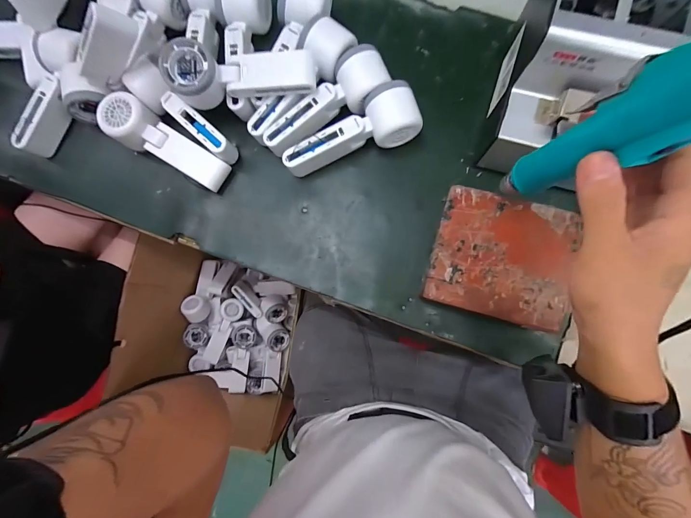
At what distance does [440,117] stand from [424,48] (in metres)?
0.093

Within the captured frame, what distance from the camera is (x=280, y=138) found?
0.392 metres

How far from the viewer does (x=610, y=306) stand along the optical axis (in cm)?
21.3

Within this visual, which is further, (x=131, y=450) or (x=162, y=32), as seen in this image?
(x=162, y=32)

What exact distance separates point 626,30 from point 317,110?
0.945ft

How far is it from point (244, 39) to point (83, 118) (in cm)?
23.6

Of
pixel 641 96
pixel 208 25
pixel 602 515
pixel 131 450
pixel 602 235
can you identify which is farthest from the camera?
pixel 208 25

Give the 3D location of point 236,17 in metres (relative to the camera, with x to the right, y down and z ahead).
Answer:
(-0.133, -0.296, 0.399)

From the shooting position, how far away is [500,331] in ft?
1.256

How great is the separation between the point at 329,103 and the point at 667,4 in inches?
12.81

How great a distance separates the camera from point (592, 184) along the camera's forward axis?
202 mm

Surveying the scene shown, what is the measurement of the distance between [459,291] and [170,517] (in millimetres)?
309

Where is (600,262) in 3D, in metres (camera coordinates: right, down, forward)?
(0.163, 0.002, 0.209)

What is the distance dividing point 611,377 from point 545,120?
0.772ft

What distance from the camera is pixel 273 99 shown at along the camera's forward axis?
392mm

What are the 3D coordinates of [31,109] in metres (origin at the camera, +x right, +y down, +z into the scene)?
(-0.396, -0.189, 0.413)

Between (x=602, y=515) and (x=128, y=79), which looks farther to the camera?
(x=128, y=79)

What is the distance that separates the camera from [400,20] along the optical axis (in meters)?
0.426

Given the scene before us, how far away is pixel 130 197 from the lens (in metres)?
0.444

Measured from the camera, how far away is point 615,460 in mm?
254

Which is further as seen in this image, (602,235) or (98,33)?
(98,33)

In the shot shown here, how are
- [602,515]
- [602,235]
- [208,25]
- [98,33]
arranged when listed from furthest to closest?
[208,25] → [98,33] → [602,515] → [602,235]

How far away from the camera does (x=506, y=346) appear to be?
1.250ft
